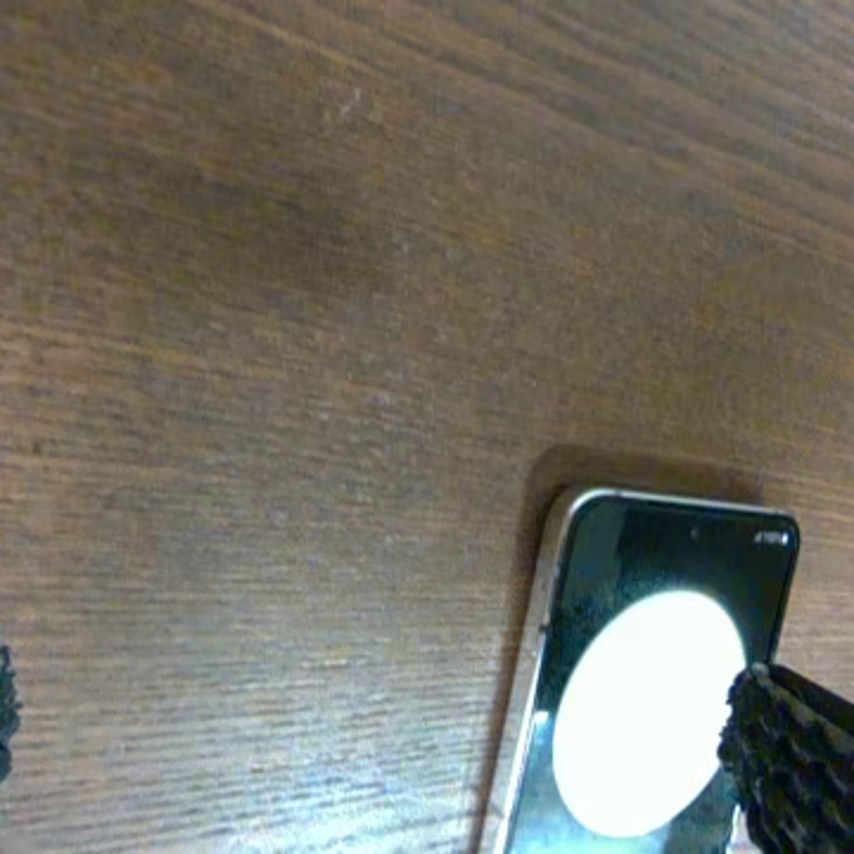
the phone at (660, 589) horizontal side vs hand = right
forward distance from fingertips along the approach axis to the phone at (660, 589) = 2.5 in
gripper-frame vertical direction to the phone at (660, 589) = down
